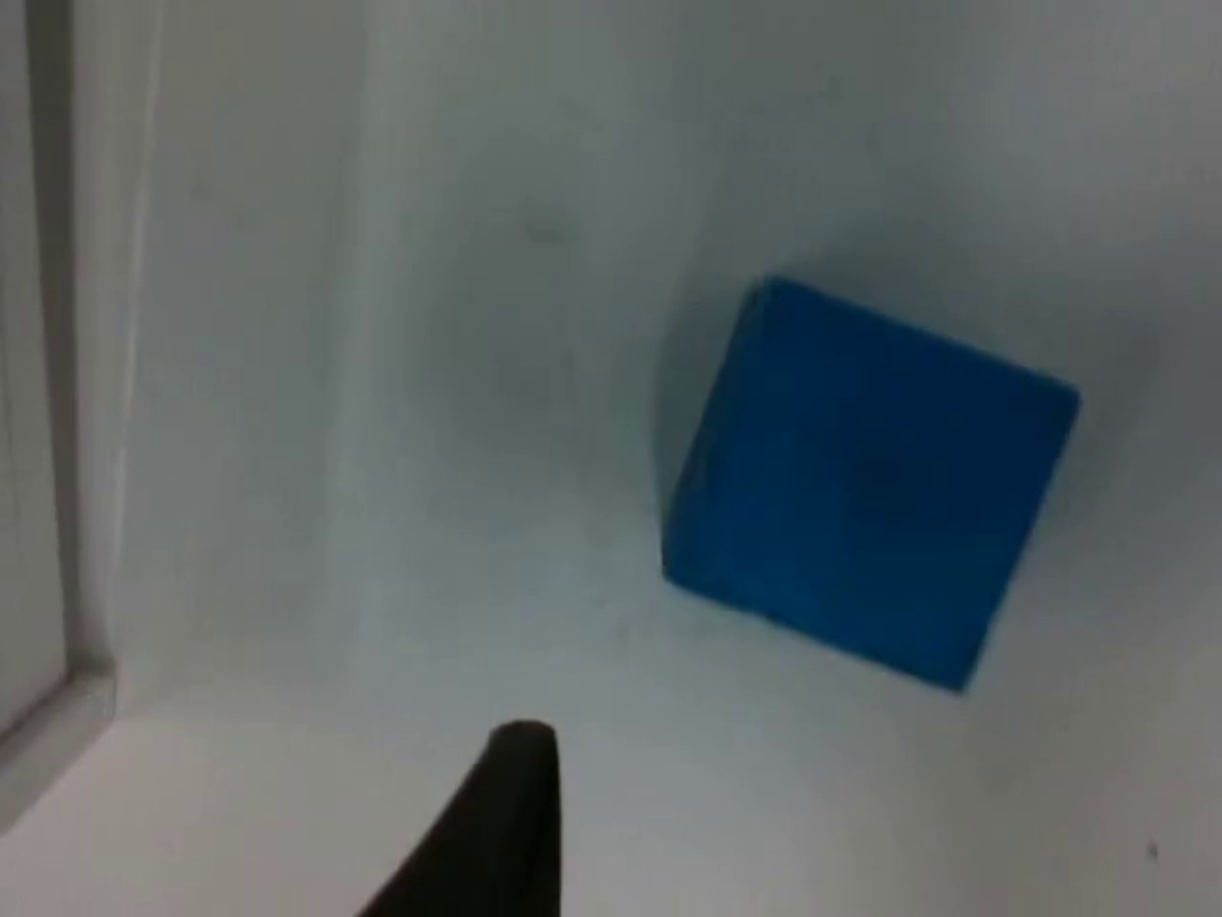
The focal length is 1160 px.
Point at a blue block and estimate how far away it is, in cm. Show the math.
Pixel: (867, 472)
Edges: (806, 633), (920, 331)
Size in the image = sqrt((920 - 806)**2 + (633 - 331)**2) = 323 px
Physical size ~ 4.9 cm
Distance from the camera = focal length * physical size / size in the image = 1160 * 4.9 / 323 = 17.6 cm
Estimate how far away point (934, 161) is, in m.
0.223
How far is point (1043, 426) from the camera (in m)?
0.177
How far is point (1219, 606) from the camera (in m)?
0.229
